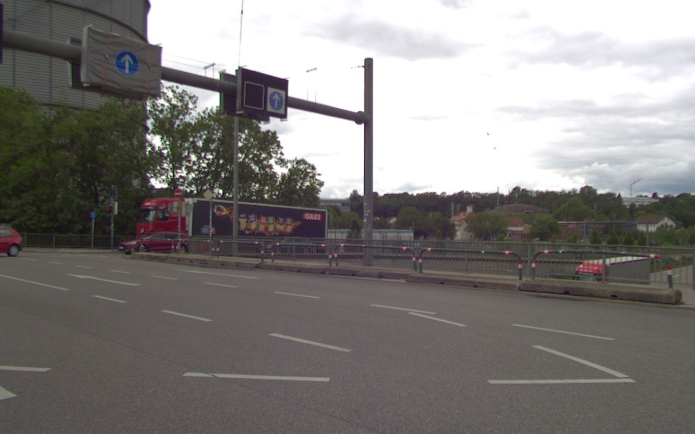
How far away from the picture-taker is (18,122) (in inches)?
1838

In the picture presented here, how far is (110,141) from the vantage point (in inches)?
1767

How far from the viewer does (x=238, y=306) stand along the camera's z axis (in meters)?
11.0

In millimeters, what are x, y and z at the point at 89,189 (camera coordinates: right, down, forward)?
(-22025, -2331, 45778)

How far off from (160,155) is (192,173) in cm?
298

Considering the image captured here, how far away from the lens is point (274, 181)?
50288 mm

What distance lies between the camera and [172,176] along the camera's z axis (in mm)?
50686

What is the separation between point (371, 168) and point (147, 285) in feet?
29.7

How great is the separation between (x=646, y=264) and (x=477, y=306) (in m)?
3.69

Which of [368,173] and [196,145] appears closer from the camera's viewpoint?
[368,173]

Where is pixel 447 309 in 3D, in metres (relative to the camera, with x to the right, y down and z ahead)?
(2.04, 1.81, 10.66)

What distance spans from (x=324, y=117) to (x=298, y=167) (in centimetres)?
3644

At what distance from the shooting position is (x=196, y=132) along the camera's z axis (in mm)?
45659

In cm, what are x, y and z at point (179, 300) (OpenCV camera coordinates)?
(-373, 181, 1188)

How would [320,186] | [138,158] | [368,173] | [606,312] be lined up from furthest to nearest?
[320,186]
[138,158]
[368,173]
[606,312]

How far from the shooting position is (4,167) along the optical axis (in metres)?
42.4

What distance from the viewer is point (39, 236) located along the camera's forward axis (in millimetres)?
39734

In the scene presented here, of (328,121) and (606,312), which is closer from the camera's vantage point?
(606,312)

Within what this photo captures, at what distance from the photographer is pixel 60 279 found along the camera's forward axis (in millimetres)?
17398

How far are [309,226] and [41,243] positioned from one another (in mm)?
21694

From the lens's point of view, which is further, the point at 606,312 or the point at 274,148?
the point at 274,148

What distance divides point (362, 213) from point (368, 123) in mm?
3367

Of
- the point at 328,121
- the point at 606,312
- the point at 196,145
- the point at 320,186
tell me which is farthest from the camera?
the point at 320,186
